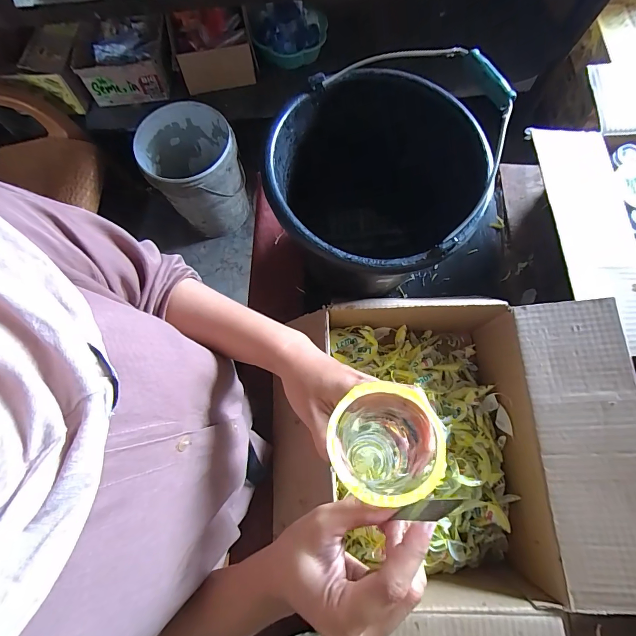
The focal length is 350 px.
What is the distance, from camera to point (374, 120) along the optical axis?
0.558 meters

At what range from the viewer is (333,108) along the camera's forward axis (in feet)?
1.771

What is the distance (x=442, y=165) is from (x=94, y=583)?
2.285 ft

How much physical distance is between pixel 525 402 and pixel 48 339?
1.580ft

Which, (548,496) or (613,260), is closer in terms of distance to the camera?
(548,496)

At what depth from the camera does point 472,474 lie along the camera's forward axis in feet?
1.488

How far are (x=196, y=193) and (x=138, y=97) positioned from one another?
396mm

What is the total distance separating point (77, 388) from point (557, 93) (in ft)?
5.680

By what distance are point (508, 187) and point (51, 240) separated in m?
0.702

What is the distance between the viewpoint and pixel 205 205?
1189 millimetres

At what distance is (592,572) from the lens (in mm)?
375

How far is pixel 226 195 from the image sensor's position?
1.182m

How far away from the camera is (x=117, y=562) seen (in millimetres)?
207

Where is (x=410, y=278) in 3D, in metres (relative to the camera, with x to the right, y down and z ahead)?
(0.160, -0.069, 0.614)

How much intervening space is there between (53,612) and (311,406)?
6.81 inches

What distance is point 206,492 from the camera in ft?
0.924

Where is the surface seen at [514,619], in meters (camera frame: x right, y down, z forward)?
(0.206, 0.316, 0.372)

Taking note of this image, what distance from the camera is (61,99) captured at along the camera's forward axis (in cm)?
113.3

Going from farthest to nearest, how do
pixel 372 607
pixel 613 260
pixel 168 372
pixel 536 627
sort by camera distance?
pixel 613 260
pixel 536 627
pixel 168 372
pixel 372 607

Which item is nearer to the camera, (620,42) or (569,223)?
(569,223)

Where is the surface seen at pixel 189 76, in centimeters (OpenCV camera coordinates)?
(-42.9, -80.4, 118.1)

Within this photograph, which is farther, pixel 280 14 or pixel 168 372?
pixel 280 14

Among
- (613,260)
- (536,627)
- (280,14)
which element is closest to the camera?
(536,627)
